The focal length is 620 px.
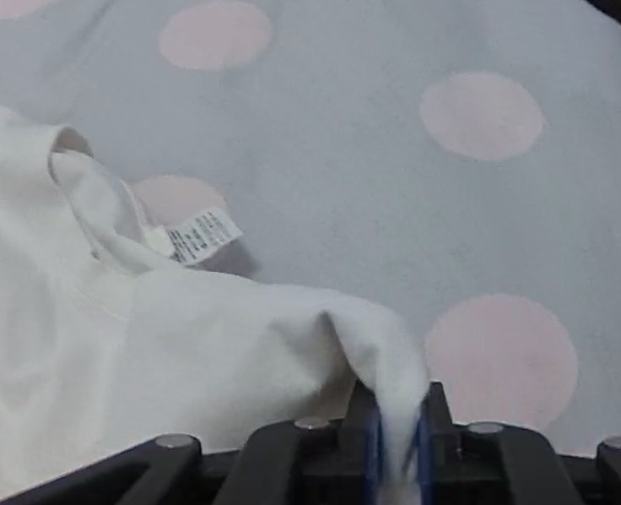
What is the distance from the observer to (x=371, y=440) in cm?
10.2

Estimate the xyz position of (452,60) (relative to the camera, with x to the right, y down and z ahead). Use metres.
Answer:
(0.086, -0.120, 0.378)

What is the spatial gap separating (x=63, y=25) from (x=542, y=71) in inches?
12.85

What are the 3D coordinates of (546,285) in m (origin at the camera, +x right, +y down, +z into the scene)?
(0.115, 0.016, 0.297)

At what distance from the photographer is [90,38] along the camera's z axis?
395mm

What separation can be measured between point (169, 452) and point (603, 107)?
356 mm

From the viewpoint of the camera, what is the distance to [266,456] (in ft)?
0.29

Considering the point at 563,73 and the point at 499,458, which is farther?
the point at 563,73

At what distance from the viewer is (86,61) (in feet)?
1.26

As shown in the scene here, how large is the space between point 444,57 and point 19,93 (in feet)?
0.89

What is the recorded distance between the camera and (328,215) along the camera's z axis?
320 millimetres

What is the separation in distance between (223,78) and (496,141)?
0.17 metres

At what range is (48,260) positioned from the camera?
225 millimetres

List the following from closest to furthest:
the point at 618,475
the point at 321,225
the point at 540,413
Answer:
the point at 618,475 → the point at 540,413 → the point at 321,225

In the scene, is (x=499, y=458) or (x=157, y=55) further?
(x=157, y=55)

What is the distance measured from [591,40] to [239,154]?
0.25m

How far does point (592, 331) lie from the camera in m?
0.28

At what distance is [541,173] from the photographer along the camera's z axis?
33.2 centimetres

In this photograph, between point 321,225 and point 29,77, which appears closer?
point 321,225

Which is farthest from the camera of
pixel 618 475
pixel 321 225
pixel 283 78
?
pixel 283 78

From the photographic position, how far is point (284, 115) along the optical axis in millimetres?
354

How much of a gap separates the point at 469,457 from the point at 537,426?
188mm

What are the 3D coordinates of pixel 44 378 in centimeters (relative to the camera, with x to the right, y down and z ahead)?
(-9.6, 4.4, 21.0)
